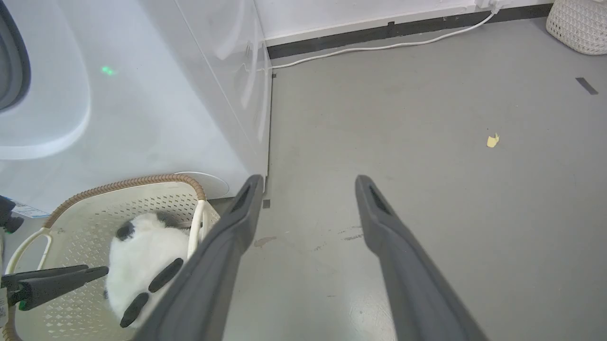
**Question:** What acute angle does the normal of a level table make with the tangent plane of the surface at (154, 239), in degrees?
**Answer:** 60

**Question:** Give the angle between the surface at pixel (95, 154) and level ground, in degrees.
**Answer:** 89

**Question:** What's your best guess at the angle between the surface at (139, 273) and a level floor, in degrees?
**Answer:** 6

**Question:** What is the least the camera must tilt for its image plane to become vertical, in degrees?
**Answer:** 57

